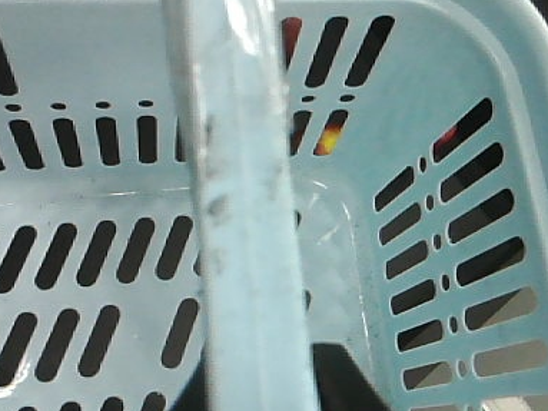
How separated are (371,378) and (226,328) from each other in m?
0.264

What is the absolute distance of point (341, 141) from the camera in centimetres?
32.4

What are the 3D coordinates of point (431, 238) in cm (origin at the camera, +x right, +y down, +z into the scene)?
(6.4, 1.4, 29.1)

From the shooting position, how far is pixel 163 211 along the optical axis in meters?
0.342

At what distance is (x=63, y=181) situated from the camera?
1.082 feet

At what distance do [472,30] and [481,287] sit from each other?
0.089 meters

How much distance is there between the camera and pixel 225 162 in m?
0.089

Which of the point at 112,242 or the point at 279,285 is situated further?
the point at 112,242

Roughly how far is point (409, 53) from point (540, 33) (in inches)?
1.83

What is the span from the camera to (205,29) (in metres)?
0.090

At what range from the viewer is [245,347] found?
8.1 centimetres

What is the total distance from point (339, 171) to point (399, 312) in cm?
7.3

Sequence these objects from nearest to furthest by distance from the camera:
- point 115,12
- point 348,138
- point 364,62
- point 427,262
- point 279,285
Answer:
point 279,285, point 115,12, point 364,62, point 427,262, point 348,138

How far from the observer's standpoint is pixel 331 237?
0.348 metres

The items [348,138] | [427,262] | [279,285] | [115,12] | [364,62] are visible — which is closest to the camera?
[279,285]

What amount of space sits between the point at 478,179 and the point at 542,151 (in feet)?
0.125

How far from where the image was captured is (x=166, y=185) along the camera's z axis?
1.124 ft

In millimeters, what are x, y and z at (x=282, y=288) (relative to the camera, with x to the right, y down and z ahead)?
(1, 10, 85)

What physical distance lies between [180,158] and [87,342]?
93mm

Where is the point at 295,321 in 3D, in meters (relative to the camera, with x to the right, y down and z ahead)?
(0.002, 0.014, 0.084)

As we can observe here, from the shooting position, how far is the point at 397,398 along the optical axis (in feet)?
1.037

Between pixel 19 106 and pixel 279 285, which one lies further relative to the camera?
pixel 19 106

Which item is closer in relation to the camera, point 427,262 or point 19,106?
point 19,106
